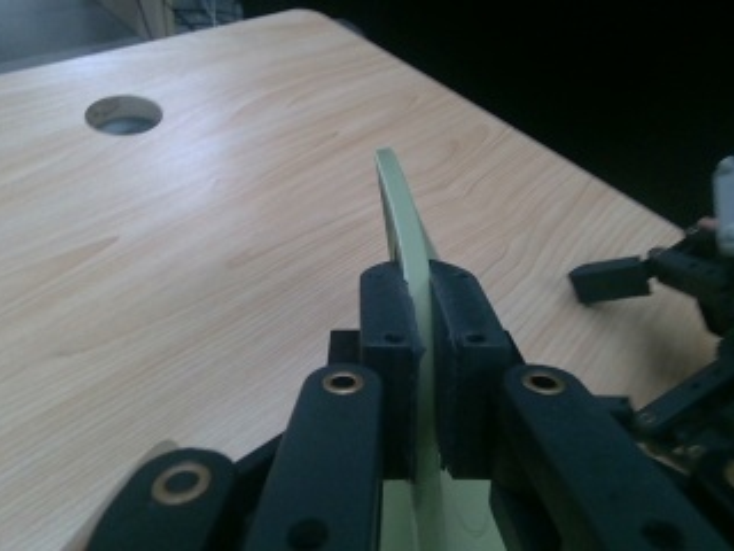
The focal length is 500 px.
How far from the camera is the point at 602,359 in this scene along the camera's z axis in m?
0.278

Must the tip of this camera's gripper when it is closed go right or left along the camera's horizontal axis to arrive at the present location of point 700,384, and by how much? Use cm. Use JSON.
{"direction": "right", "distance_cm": 12.9}

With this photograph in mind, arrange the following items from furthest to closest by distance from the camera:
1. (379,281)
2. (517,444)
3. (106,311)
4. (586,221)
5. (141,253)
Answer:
(586,221) > (141,253) > (106,311) > (379,281) > (517,444)

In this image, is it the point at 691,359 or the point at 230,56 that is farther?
the point at 230,56

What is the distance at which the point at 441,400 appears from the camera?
84 millimetres

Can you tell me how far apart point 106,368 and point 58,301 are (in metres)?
0.047

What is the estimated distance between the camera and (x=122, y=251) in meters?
0.266

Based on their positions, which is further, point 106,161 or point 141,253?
point 106,161

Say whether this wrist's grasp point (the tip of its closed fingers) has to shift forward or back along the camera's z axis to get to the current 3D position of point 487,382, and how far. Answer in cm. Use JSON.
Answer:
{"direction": "back", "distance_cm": 3.5}

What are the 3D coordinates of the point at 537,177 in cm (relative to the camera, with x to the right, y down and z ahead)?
(13.1, -7.5, 38.2)

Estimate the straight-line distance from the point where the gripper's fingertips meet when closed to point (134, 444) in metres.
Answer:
0.151

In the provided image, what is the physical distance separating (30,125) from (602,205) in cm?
40.1

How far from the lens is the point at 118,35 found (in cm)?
152.3

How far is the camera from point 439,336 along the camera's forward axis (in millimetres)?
89

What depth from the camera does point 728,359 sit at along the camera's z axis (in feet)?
0.677

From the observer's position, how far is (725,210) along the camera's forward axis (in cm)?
18.2

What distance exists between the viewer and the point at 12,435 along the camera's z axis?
19.7 centimetres

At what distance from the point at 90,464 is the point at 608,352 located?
0.263m

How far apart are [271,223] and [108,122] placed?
0.471ft

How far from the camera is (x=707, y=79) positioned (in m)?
0.681

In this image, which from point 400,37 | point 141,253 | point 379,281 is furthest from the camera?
point 400,37

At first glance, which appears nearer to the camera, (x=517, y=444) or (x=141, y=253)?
(x=517, y=444)

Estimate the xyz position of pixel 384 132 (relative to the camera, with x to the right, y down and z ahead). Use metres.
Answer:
(0.013, -0.111, 0.385)

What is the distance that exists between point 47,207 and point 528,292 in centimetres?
28.2

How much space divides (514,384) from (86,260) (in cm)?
25.2

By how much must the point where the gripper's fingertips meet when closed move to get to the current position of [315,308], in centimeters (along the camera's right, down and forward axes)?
(-3.6, 1.0, 15.0)

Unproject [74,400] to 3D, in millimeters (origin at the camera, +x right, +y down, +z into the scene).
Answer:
(-125, 53, 210)
